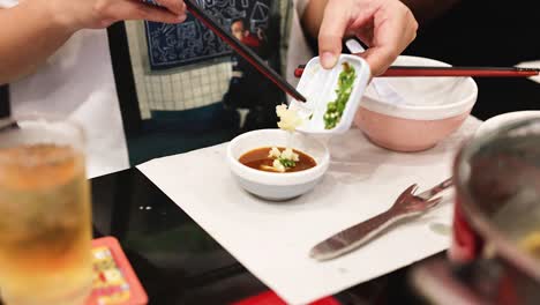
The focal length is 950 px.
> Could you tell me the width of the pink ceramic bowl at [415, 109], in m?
roughly 0.124 m
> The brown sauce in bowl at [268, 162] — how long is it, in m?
roughly 0.071 m
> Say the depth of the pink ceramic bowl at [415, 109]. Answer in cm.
roughly 92.7 cm
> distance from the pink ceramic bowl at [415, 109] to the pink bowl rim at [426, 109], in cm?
roughly 1.1 cm
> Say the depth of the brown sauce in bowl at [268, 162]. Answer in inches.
roughly 34.9 in
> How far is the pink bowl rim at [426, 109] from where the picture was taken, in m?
roughly 0.929 m
